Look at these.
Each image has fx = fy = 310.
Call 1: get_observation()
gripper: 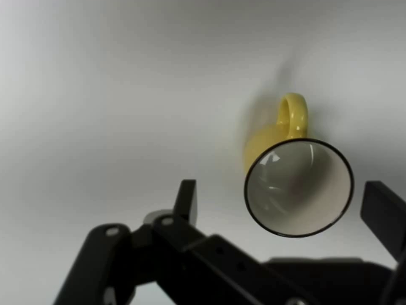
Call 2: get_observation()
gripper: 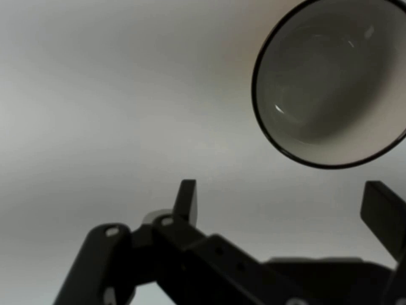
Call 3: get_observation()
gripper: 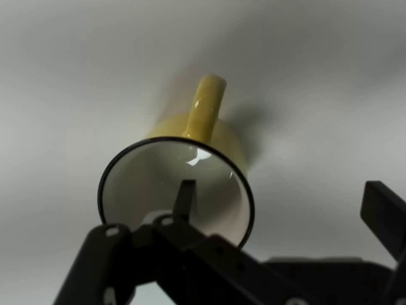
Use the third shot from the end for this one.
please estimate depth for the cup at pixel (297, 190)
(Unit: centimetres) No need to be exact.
around 34 cm

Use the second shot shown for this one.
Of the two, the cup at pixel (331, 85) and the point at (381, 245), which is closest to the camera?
the cup at pixel (331, 85)

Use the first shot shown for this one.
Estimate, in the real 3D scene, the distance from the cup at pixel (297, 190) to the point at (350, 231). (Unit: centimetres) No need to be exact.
around 10 cm

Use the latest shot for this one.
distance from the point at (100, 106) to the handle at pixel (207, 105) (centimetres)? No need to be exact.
around 12 cm

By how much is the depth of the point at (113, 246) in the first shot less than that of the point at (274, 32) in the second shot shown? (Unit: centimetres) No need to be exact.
6 cm

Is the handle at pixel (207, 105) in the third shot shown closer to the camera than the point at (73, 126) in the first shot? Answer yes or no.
yes

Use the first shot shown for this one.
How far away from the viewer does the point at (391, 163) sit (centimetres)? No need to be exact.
around 34 cm

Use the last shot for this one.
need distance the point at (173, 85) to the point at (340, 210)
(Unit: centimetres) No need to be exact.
around 18 cm

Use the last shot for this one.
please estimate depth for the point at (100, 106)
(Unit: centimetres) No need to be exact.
around 26 cm

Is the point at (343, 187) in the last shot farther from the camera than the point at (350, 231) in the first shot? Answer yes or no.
no

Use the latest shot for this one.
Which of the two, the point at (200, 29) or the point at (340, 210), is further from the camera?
the point at (340, 210)

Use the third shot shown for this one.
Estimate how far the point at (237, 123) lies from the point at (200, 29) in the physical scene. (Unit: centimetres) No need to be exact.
around 8 cm

